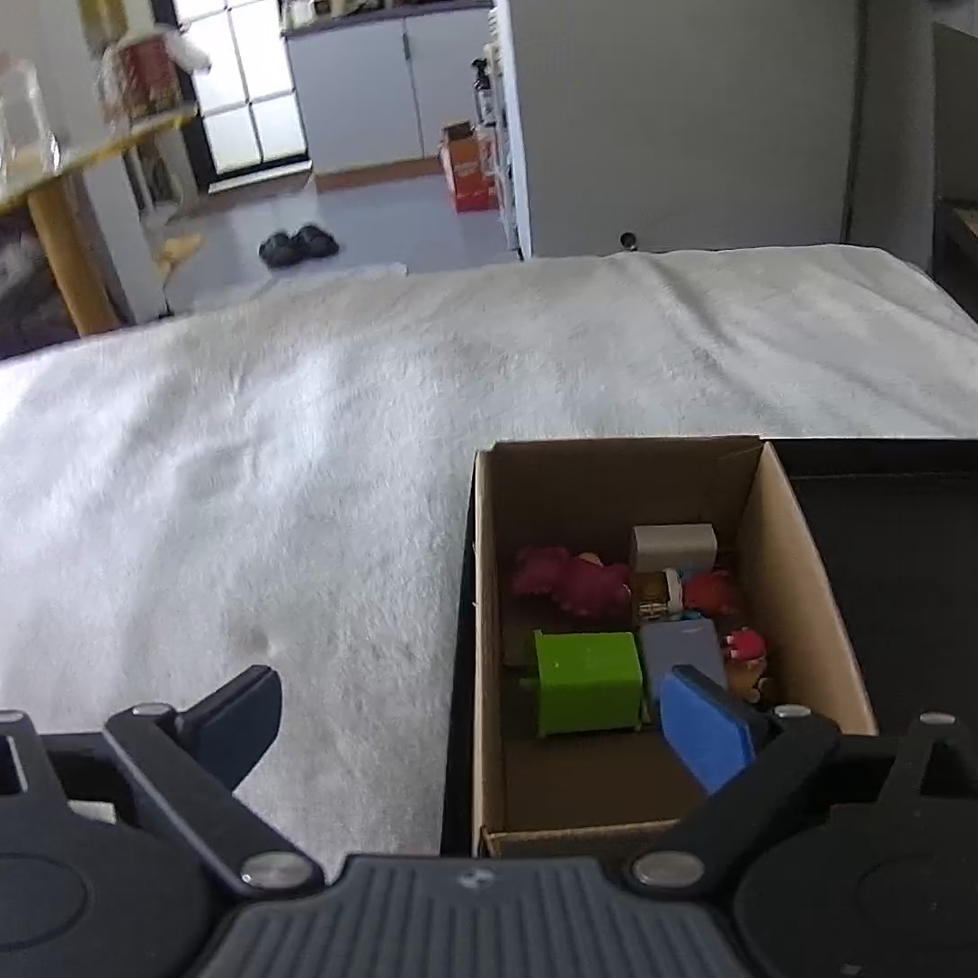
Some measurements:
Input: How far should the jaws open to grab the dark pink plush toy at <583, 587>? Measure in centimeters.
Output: 2.9
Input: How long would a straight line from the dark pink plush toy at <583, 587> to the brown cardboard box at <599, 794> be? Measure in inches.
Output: 3.9
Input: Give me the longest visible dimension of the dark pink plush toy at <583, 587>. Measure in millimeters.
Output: 59
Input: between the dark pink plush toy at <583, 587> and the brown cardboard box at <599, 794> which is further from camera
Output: dark pink plush toy
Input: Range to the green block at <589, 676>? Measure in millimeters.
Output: 269
